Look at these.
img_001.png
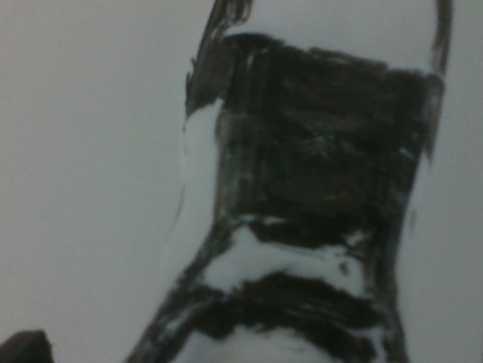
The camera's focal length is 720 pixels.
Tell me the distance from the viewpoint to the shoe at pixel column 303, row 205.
12.7 centimetres

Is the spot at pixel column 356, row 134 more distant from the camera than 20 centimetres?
no

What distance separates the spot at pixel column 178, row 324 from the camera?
12.3 centimetres

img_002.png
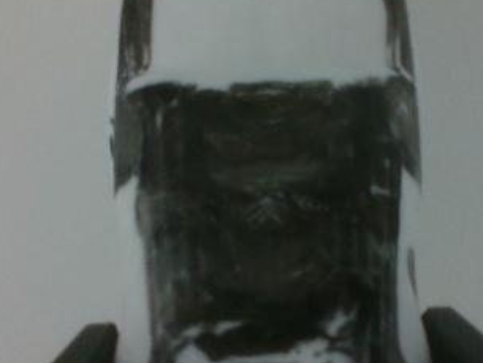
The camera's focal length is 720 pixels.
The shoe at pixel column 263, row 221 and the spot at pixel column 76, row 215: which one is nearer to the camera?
the shoe at pixel column 263, row 221

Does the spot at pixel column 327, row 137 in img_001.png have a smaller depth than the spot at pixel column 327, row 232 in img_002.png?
no

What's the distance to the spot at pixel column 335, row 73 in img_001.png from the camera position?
13.8 centimetres

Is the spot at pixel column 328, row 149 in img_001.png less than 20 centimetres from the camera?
yes

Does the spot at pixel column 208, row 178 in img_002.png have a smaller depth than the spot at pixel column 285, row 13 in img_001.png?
yes

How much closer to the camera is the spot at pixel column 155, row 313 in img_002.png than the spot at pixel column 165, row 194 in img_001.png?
10.5 centimetres

